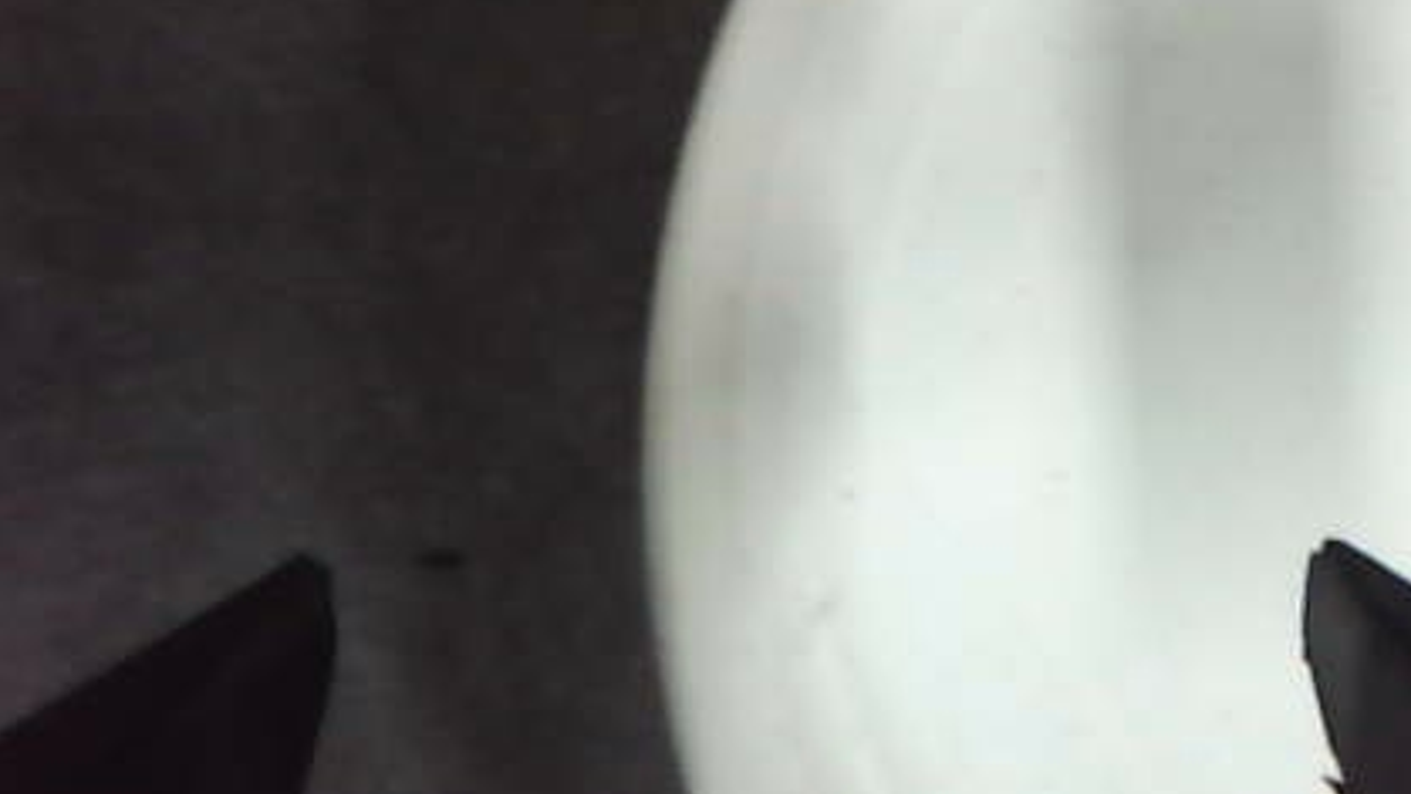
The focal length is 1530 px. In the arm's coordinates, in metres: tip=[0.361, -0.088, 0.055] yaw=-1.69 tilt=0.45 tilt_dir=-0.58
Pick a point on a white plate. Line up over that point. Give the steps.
White plate: at (1341, 86)
Where the gripper would land: (793, 555)
Offset right in the picture ≈ 0.061 m
Offset up in the picture ≈ 0.047 m
Picture right, in the arm's axes = (cos(yaw), sin(yaw)) = (cos(-1.69), sin(-1.69)) = (-0.119, -0.993)
Picture up, in the arm's axes = (-sin(yaw), cos(yaw)) = (0.993, -0.119)
Move = offset right × picture right + offset up × picture up = 0.061 × (-0.119, -0.993) + 0.047 × (0.993, -0.119) = (0.039, -0.066) m
Target = tip + move = (0.361, -0.088) + (0.039, -0.066) = (0.400, -0.154) m
Distance to move = √(0.039² + (-0.066)²) = 0.077 m
Lined up before moving (within 0.02 m)? 0.077 ≥ 0.02, so no
